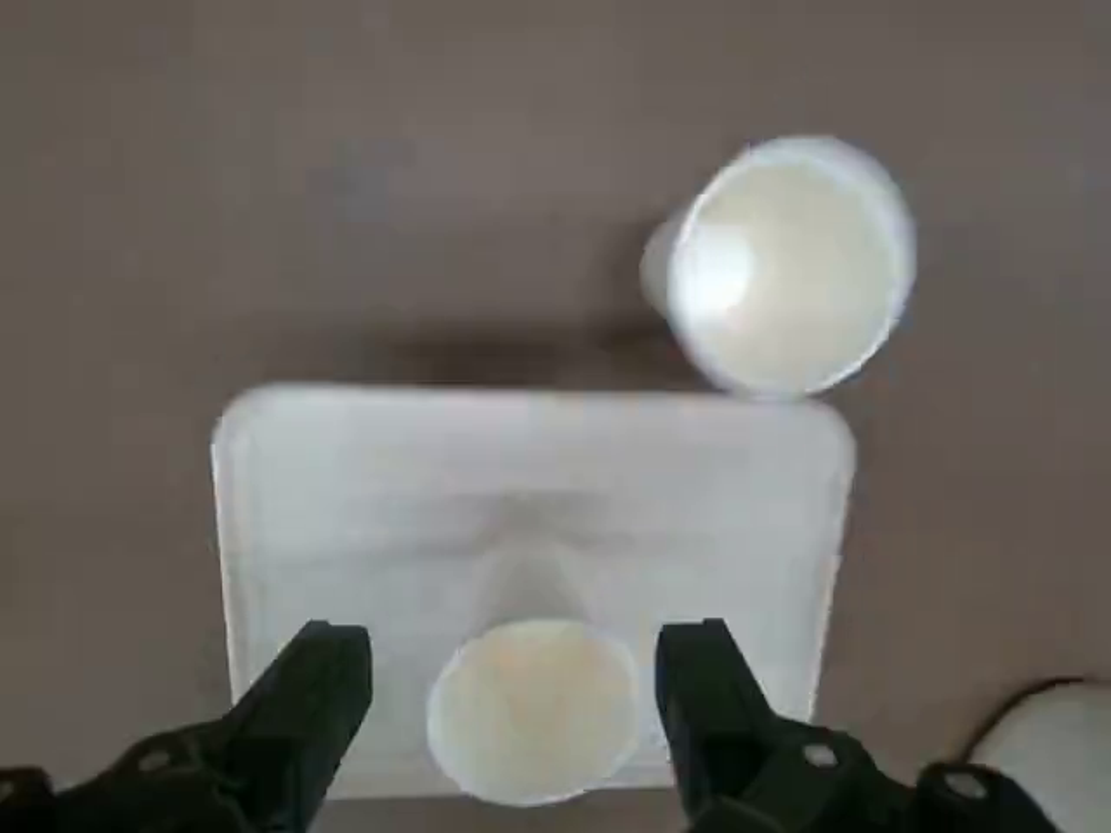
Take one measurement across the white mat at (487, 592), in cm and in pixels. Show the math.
Physical size: about 30.6 cm
Opposite edges: (223, 592), (832, 592)
Apparent size = 832 - 223 = 609 px
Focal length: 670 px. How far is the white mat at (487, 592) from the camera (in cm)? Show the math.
Depth = focal length * physical size / apparent size = 670 * 30.6 / 609 = 33.7 cm
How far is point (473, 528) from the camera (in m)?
0.324
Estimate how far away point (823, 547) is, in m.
0.346
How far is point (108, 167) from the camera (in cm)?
27.4
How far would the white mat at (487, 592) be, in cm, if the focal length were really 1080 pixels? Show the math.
Depth = focal length * physical size / apparent size = 1080 * 30.6 / 609 = 54.3 cm
